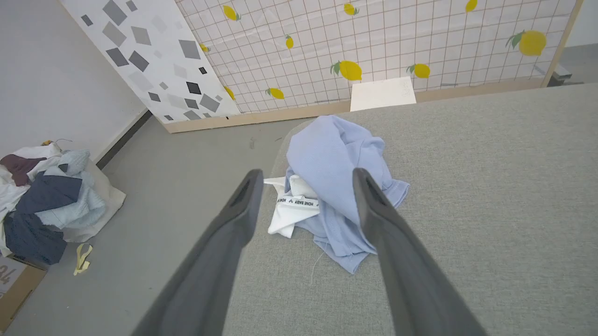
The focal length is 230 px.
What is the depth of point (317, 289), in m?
0.26
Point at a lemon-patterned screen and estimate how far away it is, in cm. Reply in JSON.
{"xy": [373, 41], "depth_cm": 79.3}
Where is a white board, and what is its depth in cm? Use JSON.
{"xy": [383, 94], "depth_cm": 83.1}
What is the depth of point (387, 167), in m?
0.33
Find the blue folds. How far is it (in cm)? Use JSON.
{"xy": [327, 154], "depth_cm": 26.6}
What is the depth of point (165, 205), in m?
0.99
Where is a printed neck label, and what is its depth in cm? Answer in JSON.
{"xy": [291, 205], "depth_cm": 30.5}
